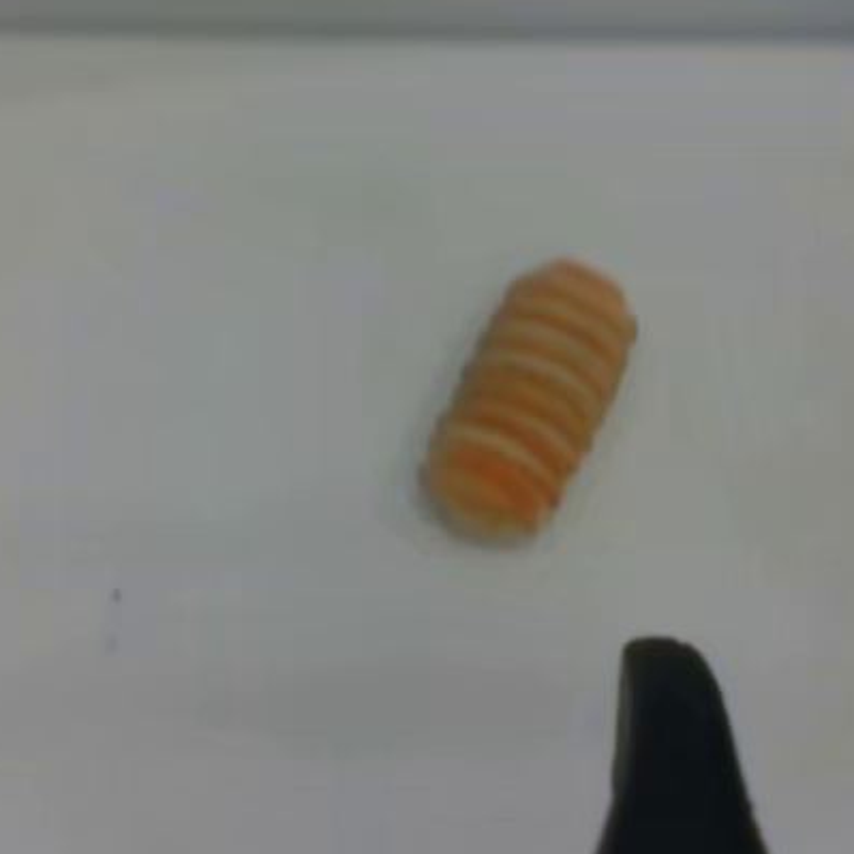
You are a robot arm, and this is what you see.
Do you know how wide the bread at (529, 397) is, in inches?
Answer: 2.5in
